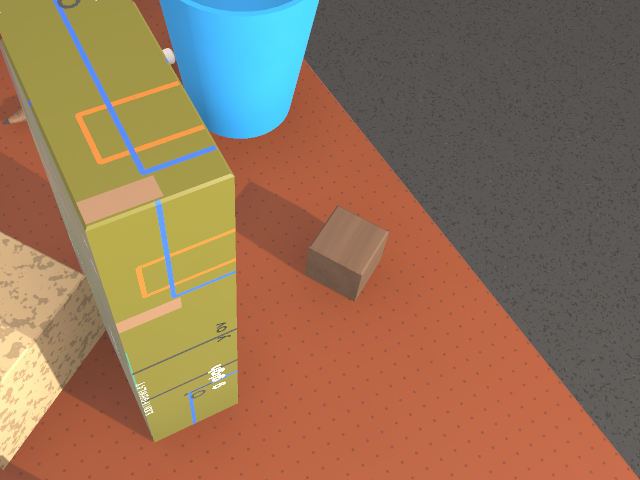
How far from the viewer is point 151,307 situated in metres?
0.25

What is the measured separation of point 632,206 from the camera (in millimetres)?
1295

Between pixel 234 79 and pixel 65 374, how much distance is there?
0.17 m

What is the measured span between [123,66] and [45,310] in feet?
0.45

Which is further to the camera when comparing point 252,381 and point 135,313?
point 252,381

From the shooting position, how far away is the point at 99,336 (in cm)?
37.4

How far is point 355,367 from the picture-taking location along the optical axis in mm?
380

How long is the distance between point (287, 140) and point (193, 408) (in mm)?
176

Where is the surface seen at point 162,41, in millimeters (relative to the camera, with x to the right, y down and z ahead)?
(-99, -124, 482)

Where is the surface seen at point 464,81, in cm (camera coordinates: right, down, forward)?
(26.5, -29.1, 141.2)

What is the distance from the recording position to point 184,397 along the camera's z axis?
0.32 meters

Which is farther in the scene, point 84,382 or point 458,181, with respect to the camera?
point 458,181

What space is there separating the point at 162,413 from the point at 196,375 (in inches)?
1.17

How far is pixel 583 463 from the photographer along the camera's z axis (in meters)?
0.36

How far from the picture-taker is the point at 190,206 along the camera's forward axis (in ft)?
0.69

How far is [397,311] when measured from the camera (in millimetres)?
398

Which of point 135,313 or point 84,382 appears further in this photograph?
point 84,382
